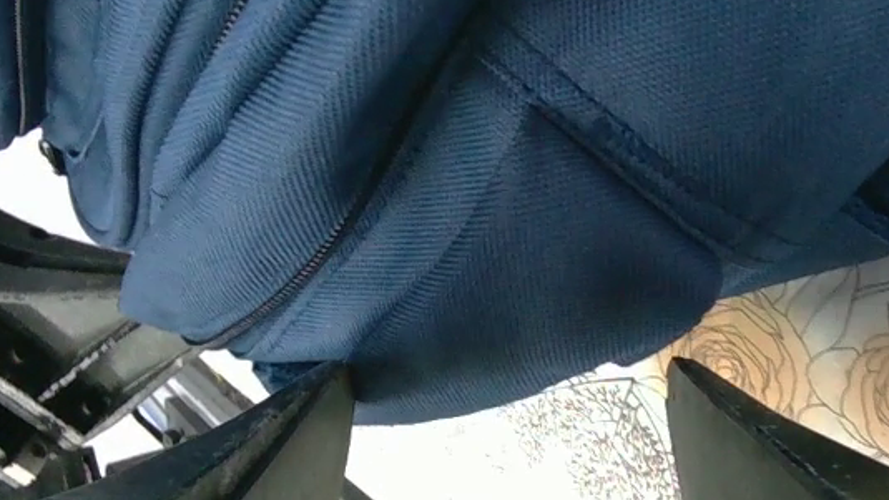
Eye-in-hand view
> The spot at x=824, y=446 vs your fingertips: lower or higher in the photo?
Lower
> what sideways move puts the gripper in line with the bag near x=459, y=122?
0.7 cm to the left
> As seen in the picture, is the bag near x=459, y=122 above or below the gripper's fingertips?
Above
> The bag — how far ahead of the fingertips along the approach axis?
Around 0.6 cm
